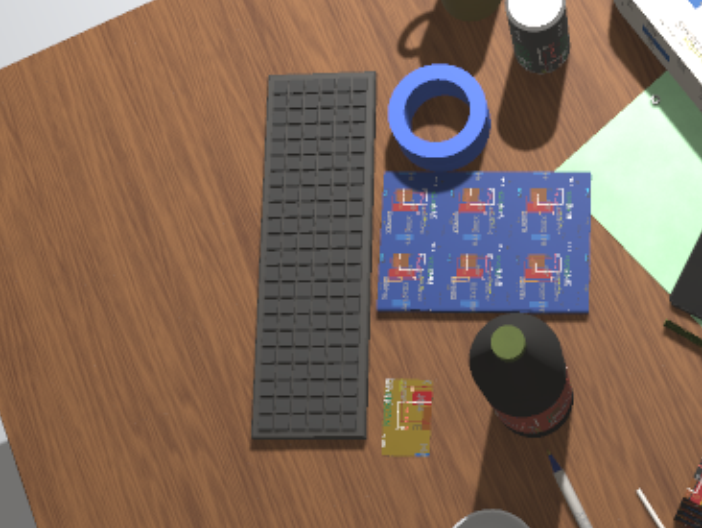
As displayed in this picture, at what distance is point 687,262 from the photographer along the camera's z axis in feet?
4.675

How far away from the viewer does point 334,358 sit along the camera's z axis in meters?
1.473

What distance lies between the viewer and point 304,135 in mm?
1551

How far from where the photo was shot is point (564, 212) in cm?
146.7

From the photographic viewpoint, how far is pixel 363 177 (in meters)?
1.522

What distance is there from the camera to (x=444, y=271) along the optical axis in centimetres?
147.8

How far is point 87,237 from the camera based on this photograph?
5.226 ft

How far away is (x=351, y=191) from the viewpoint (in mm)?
1520

